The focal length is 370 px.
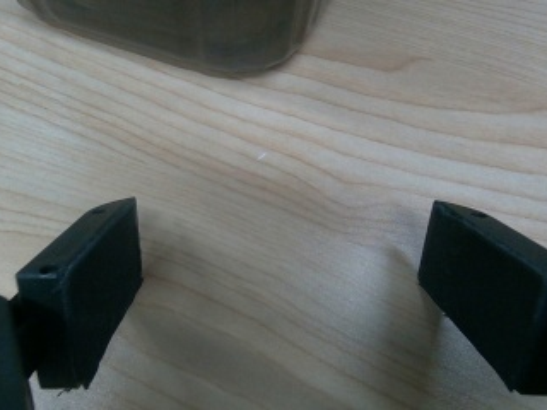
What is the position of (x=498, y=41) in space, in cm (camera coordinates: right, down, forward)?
(8.9, -6.5, 15.4)

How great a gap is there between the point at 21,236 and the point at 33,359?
0.058 metres

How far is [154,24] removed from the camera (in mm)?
132

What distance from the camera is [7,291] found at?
0.310ft

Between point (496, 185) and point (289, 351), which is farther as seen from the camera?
point (496, 185)

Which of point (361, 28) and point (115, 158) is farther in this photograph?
point (361, 28)

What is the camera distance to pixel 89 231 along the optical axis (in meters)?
0.071

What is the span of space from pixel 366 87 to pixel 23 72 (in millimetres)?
129

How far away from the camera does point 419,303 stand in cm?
10.1

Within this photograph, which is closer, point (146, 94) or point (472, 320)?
point (472, 320)

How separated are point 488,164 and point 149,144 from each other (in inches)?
4.33

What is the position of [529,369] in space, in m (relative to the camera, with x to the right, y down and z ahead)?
(0.043, 0.028, 0.066)

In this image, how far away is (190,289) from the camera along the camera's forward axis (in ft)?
0.324

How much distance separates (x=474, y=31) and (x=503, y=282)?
128 mm

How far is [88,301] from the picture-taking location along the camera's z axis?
6.5 cm

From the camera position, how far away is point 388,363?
0.094 m

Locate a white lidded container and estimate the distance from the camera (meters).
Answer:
(173,29), 0.131 meters

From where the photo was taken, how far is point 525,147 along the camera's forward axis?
5.07 inches
